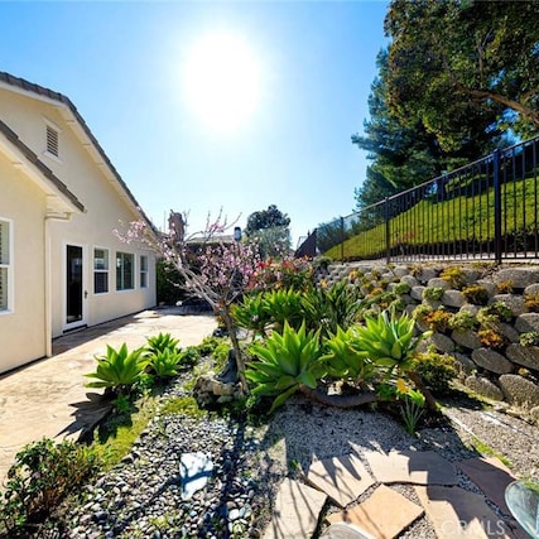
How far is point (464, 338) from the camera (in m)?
3.869
